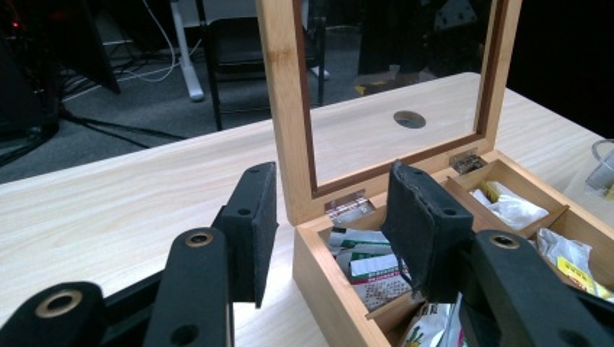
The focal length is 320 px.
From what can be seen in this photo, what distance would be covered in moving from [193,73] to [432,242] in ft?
6.25

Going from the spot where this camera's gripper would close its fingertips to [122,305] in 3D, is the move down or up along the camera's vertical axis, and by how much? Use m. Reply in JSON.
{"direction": "down", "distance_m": 0.018}

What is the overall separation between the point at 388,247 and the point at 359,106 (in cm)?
10.4

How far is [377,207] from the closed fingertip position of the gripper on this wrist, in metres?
0.15

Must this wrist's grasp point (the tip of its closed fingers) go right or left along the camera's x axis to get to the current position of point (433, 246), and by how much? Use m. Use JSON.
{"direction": "right", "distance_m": 0.021}

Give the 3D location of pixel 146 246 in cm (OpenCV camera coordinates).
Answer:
(-15.2, 7.0, 29.8)

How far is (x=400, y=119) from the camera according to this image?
10.13 inches

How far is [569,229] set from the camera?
265mm

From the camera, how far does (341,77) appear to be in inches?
8.45

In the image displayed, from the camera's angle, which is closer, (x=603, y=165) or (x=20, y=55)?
(x=603, y=165)

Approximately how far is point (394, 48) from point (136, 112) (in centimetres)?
162.4

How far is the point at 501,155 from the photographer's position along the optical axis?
0.31 m

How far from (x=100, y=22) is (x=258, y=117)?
46.52 inches

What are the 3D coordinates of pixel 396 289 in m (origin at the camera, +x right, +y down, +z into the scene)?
(0.060, 0.079, 0.213)

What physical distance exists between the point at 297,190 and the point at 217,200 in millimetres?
151

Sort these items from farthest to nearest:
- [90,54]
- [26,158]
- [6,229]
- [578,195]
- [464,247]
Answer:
[90,54] > [26,158] > [578,195] > [6,229] > [464,247]

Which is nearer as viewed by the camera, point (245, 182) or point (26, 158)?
point (245, 182)

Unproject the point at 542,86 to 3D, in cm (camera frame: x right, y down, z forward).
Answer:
(77.2, -28.8, 102.3)

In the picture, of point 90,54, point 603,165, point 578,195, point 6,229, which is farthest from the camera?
point 90,54

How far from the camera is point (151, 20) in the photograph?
1.86 metres

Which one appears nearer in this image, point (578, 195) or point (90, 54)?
point (578, 195)

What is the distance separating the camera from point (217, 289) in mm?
55

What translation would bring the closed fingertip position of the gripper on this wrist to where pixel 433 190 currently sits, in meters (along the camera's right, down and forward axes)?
(0.025, -0.003, -0.027)

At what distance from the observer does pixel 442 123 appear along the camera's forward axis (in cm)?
28.2

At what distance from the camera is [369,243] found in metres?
0.22

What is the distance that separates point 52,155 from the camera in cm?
129.0

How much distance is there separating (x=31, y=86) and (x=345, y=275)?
1685 mm
